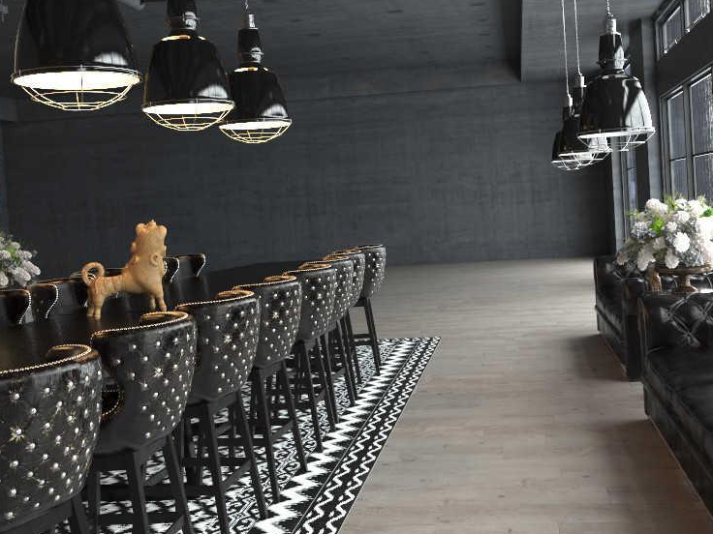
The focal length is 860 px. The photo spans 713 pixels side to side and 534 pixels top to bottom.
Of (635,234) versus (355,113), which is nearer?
(635,234)

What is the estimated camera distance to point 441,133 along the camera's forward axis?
736 inches

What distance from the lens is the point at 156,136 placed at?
65.4ft

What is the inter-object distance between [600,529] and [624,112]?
1.95m

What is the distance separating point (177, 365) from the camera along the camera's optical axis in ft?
10.2

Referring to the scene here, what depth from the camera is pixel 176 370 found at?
10.2 feet

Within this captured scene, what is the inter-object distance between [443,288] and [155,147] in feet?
30.0

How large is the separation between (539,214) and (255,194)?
251 inches

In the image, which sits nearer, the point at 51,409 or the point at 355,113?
the point at 51,409

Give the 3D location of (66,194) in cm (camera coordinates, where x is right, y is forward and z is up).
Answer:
(-674, 2044, 169)

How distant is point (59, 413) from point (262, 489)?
193cm

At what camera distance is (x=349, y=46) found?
15.7m

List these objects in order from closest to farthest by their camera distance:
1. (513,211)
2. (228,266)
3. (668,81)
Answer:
(668,81) → (513,211) → (228,266)

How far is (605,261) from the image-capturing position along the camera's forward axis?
837cm

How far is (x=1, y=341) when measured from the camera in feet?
13.7

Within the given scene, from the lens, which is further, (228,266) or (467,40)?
(228,266)

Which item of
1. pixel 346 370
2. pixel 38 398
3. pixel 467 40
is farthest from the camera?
pixel 467 40

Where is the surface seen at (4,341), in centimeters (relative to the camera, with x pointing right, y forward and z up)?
(-166, 421, -35)

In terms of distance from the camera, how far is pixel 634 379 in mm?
6369

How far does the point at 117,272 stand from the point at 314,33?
8769mm

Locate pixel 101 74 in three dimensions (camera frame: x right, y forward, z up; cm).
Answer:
(-136, 466, 103)

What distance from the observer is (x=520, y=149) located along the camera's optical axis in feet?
60.3

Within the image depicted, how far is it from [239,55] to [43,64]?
316cm
